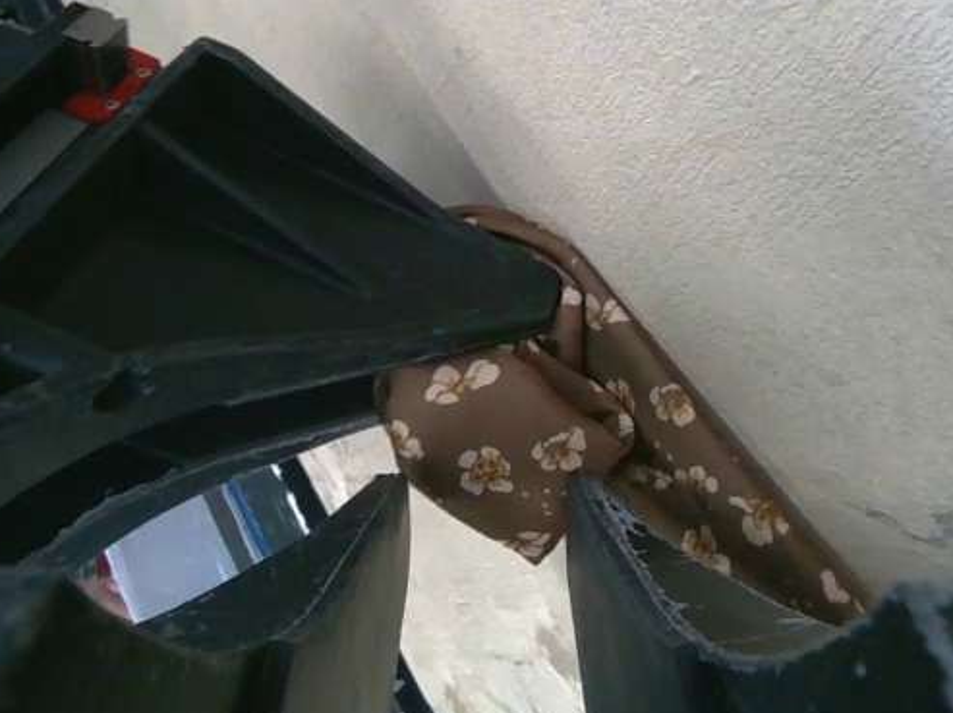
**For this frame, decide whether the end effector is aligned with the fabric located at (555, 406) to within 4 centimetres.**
Yep

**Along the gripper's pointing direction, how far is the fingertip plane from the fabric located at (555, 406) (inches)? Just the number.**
0.4

